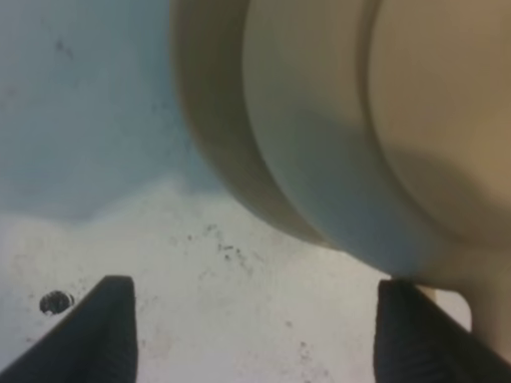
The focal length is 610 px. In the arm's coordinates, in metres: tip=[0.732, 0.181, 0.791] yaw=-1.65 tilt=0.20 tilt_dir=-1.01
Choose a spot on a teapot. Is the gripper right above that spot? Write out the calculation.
Teapot: pixel (394, 102)
Where the gripper would land: (224, 212)
Error right in the image ≈ 0.018 m
Error up in the image ≈ 0.044 m
Image right, in the arm's axes = (cos(yaw), sin(yaw)) = (cos(-1.65), sin(-1.65)) = (-0.079, -0.997)
Image up, in the arm's axes = (-sin(yaw), cos(yaw)) = (0.997, -0.079)
Move = error right × image right + error up × image up = 0.018 × (-0.079, -0.997) + 0.044 × (0.997, -0.079) = (0.042, -0.021) m
Goal = tip + move = (0.732, 0.181) + (0.042, -0.021) = (0.774, 0.160) m
Length of the move = √(0.042² + (-0.021)²) = 0.047 m
Lined up (within 0.02 m)? 0.047 ≥ 0.02, so no
